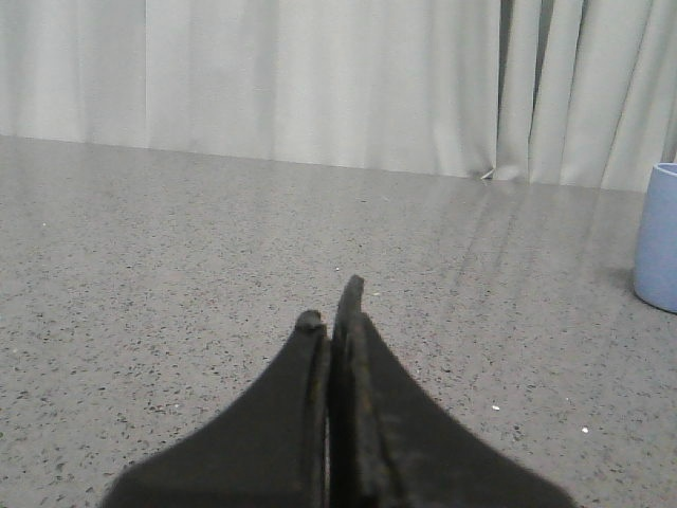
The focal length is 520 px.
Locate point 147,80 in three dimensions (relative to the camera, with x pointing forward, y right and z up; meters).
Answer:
(0.730, -0.268, 0.209)

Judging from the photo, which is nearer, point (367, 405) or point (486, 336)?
point (367, 405)

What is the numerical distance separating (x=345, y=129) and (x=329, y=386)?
0.694 meters

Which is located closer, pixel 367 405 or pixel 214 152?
pixel 367 405

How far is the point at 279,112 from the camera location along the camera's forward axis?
76.0cm

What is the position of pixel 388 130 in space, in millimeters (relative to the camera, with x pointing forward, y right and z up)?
(778, 74, 150)

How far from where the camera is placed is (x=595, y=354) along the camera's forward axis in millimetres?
333

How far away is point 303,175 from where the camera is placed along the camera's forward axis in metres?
0.719

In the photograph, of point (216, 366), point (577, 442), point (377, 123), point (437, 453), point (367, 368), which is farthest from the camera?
point (377, 123)

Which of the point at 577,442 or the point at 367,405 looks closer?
the point at 367,405

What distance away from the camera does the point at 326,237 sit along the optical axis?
1.612 ft

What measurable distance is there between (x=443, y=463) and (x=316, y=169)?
704mm

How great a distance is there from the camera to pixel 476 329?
34.8 centimetres

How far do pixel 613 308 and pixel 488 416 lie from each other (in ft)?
0.643

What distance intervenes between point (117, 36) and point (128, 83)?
0.061 m

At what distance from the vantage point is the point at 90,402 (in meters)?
0.243

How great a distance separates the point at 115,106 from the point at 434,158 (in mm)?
471

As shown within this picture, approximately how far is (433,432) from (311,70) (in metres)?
0.720

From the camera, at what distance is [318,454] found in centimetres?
7.3

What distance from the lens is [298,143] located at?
77.8 cm

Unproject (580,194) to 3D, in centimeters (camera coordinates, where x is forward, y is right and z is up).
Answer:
(77.9, 35.9, 5.4)

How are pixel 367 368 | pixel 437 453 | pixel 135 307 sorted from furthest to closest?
pixel 135 307 → pixel 367 368 → pixel 437 453

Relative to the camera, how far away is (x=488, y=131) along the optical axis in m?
0.775
